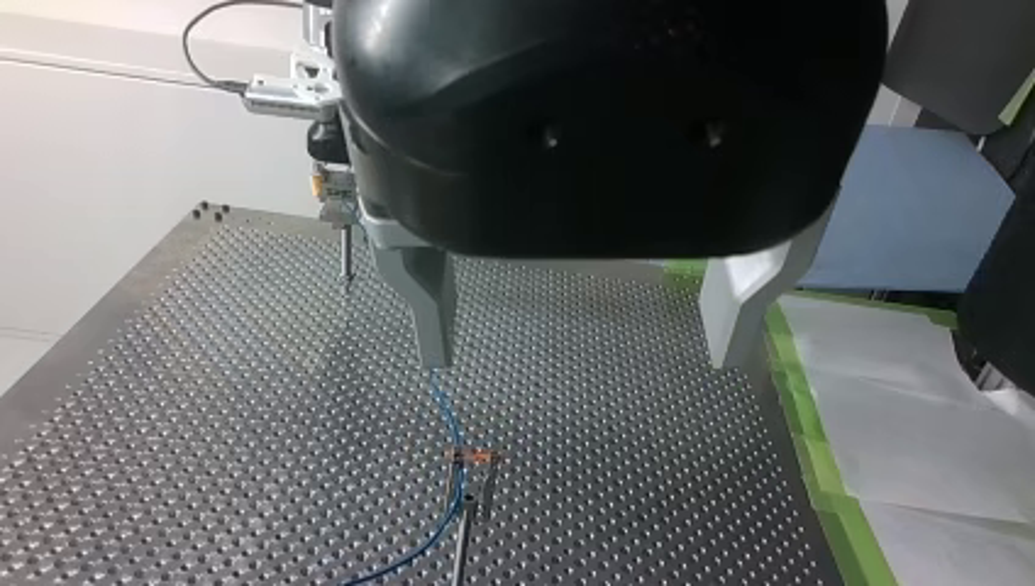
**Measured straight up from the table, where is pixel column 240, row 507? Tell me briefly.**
It's 0 millimeters up.

